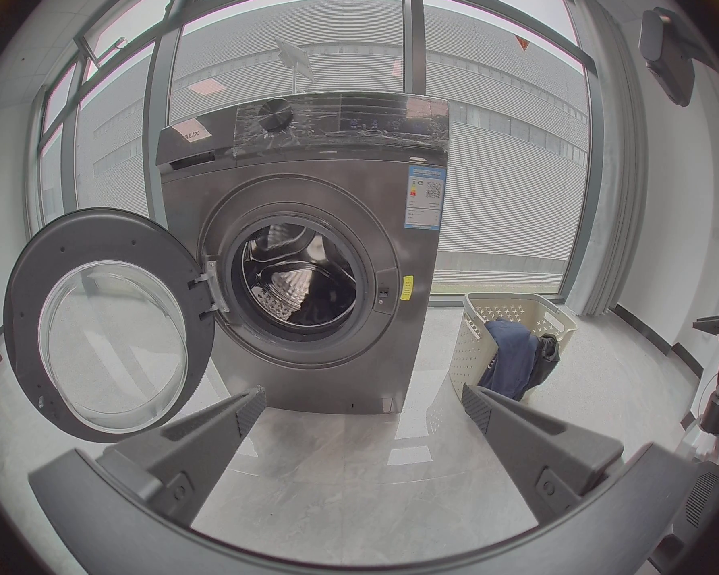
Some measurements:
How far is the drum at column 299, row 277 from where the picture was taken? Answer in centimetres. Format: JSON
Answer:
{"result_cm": 72.6}
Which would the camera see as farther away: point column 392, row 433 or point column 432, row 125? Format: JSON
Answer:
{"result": "point column 392, row 433"}
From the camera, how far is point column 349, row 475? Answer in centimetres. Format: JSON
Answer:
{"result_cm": 44.9}
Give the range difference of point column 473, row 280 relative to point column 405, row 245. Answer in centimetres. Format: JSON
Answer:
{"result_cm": 92.5}
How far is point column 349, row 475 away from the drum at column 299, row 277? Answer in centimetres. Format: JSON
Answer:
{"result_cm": 64.0}
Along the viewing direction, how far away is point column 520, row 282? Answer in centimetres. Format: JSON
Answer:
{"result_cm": 132.0}
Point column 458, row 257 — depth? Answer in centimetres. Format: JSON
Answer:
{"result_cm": 122.4}
